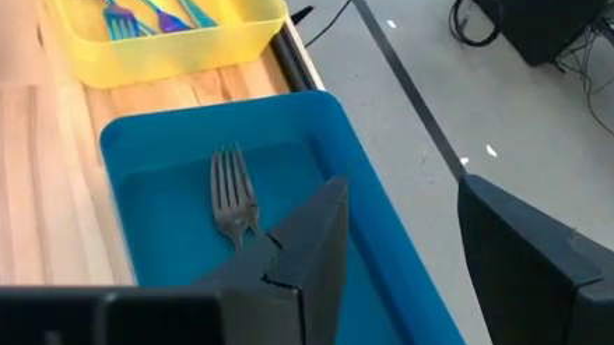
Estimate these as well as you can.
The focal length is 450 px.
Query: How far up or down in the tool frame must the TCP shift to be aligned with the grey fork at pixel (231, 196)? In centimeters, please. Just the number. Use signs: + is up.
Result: -13.4
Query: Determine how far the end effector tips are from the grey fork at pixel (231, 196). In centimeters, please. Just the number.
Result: 28.6
